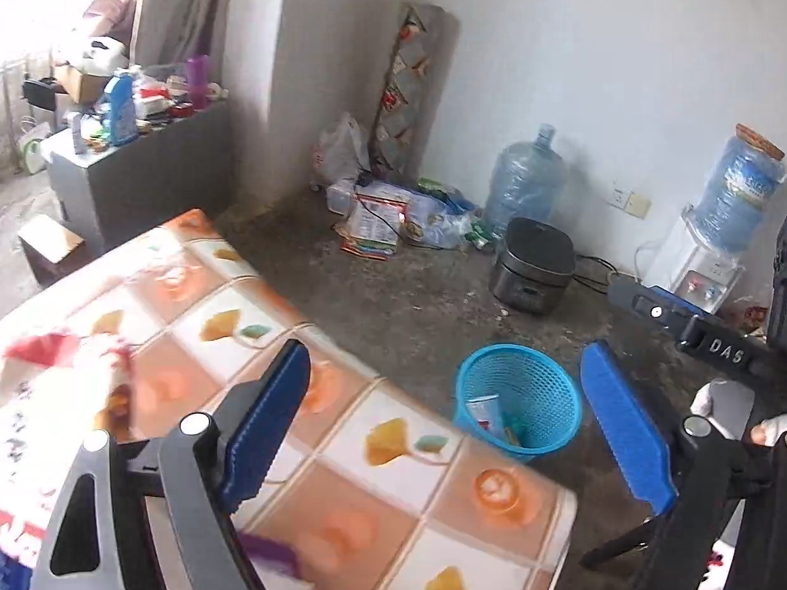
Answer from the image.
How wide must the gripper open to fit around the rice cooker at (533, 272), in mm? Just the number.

237

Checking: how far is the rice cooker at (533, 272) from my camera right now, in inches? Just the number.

43.3

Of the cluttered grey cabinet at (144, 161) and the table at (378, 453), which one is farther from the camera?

cluttered grey cabinet

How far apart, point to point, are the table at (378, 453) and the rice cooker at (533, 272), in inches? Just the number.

34.7

